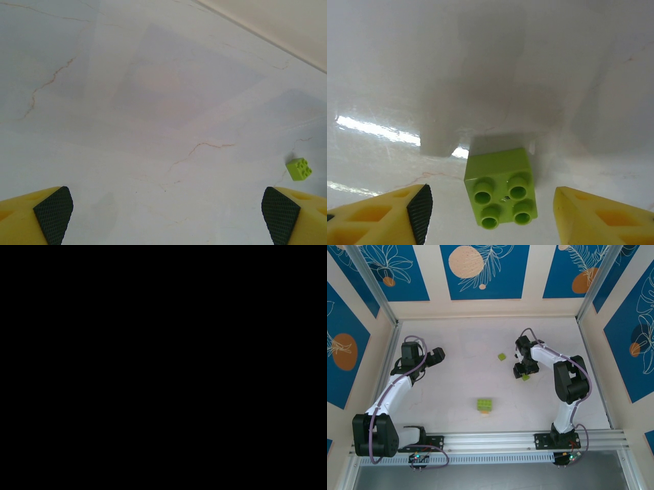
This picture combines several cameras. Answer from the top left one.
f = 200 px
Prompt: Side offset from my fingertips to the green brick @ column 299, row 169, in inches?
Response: Right: 9.5 in.

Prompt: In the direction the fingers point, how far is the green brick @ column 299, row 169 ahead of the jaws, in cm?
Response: 21.7 cm.

